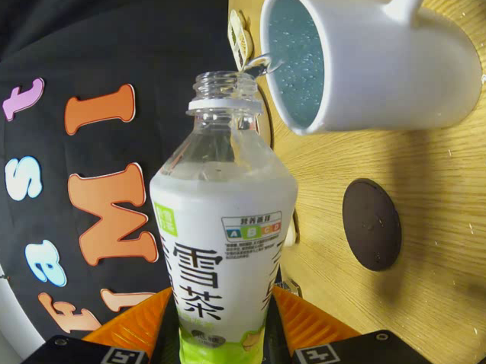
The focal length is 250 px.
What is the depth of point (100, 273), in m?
0.789
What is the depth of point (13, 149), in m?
0.819
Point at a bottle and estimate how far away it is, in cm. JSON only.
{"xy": [222, 234], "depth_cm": 8.0}
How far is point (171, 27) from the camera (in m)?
0.799
